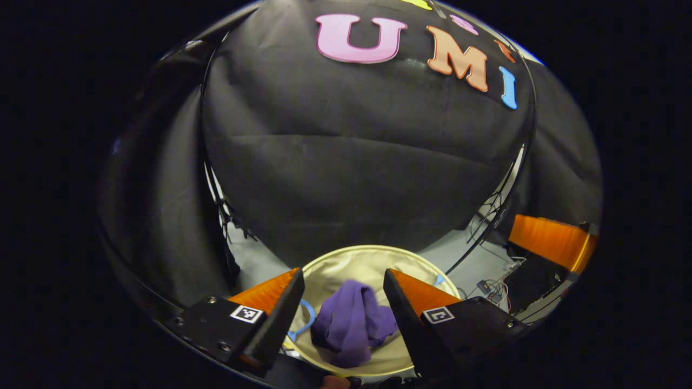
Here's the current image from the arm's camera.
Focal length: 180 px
distance camera to the surface at <425, 249> - 0.95 metres.
measured depth of the surface at <318, 187> - 0.55 metres.
range the surface at <291, 222> to the surface at <201, 183> - 0.37 metres.
distance from the surface at <371, 140> to the surface at <280, 96> - 0.29 metres.
distance from camera to the surface at <371, 140> - 0.48 metres.
farther from lens, the surface at <291, 222> or the surface at <280, 96> - The surface at <291, 222>.
the surface at <201, 183> depth (from camera) - 0.37 metres.
